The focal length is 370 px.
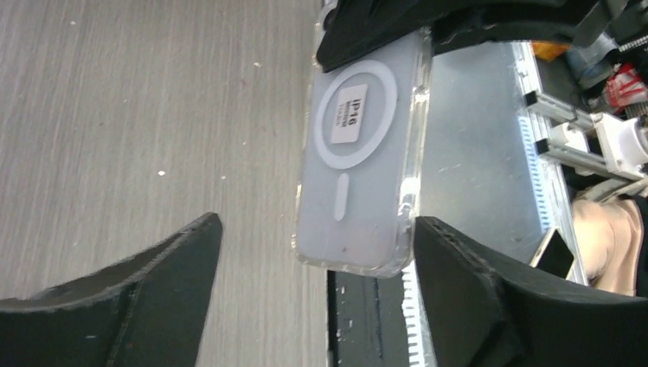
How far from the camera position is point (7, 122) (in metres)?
0.322

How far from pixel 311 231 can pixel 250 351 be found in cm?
24.5

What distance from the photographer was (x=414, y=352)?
469mm

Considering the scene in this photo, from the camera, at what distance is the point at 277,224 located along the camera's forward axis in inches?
16.75

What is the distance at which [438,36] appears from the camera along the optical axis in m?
0.171

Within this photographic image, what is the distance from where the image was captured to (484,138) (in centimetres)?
68.3

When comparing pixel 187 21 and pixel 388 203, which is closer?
pixel 388 203

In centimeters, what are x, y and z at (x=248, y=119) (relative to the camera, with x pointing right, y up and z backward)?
(-8.9, 7.7, -44.4)

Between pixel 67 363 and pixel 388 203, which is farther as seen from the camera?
pixel 388 203

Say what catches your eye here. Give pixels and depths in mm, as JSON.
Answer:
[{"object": "phone case", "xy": [356, 155], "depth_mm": 174}]

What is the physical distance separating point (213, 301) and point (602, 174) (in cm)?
95.1

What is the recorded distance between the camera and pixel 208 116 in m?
0.418

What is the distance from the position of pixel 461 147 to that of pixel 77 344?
25.36 inches

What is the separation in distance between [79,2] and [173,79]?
116 millimetres

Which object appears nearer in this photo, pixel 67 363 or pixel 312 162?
pixel 67 363

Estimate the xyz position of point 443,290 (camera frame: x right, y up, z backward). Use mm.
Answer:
(37, -33, -116)

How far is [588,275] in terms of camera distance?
79.6 cm

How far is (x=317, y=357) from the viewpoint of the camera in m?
0.406
